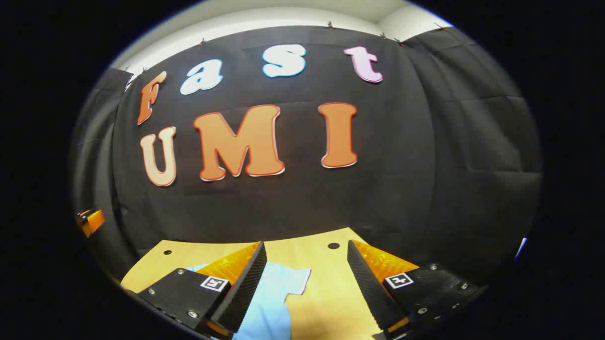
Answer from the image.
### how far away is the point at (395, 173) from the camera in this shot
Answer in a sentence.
From the viewpoint of this photo, the point at (395, 173) is 66.6 cm away.

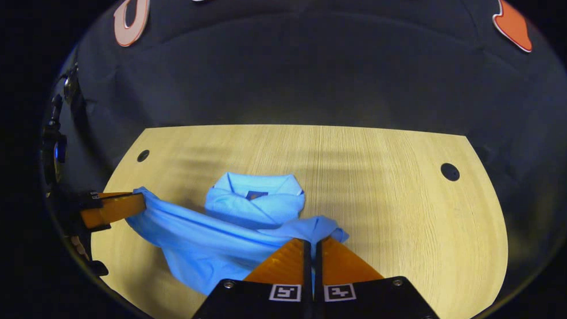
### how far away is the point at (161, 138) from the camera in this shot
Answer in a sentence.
From the viewpoint of this photo, the point at (161, 138) is 53.6 cm away.

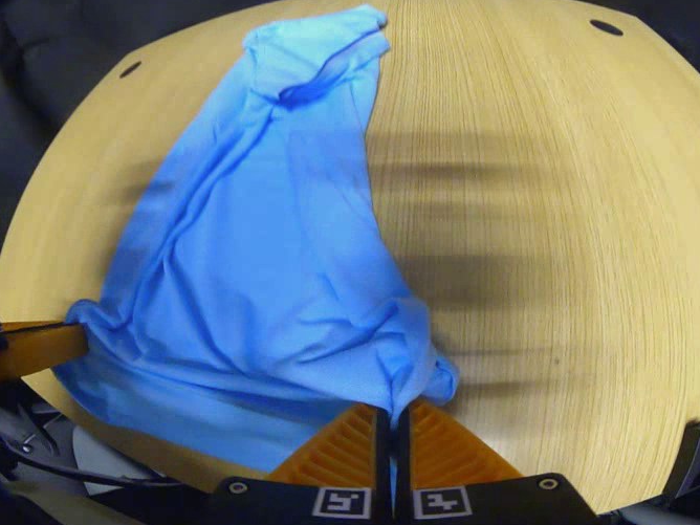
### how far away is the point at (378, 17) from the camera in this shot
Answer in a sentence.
From the viewpoint of this photo, the point at (378, 17) is 31.0 cm away.

